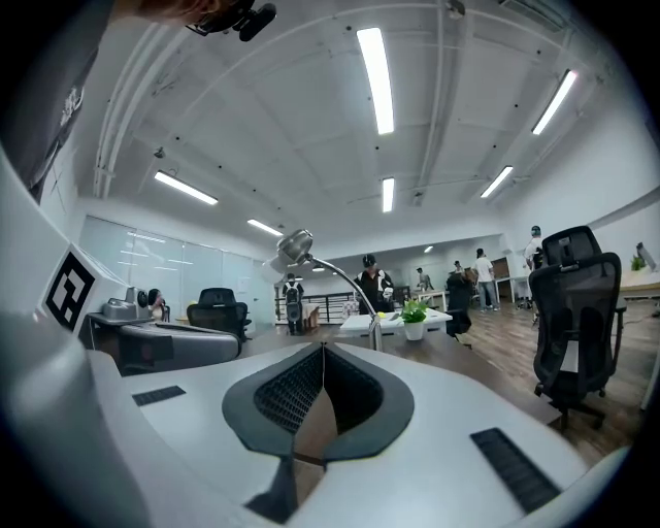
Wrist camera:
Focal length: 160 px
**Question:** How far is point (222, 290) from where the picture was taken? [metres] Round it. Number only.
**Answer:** 1.1

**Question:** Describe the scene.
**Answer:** A wide fisheye view shows a bright, open office or workshop with white walls, a wooden floor and long ceiling lights. Desks, black mesh chairs and a small potted plant are in view, and several people are standing in the background. Pale gripper parts with dark mesh-like pads fill the foreground.

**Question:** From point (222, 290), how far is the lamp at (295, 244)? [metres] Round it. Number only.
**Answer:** 1.2

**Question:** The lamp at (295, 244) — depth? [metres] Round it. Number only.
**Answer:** 0.3

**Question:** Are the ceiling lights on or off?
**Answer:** On

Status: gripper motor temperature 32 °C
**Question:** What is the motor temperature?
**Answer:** The gripper motor temperature is 32 °C.

